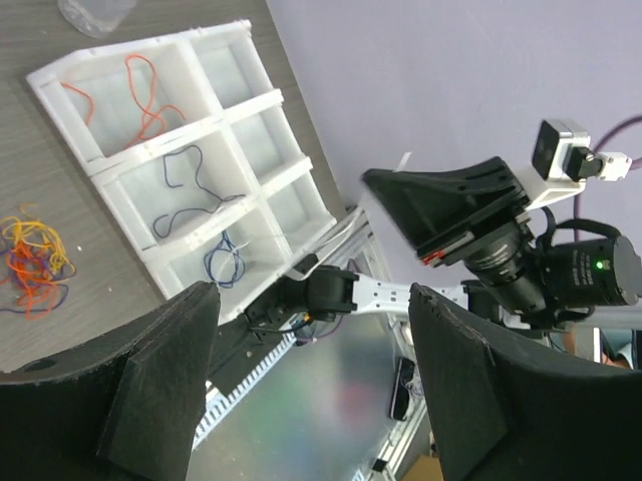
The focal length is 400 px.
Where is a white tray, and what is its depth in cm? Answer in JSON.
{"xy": [141, 200], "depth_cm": 53.2}
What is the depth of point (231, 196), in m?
0.601
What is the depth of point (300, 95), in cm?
80.4
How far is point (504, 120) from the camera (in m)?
0.676
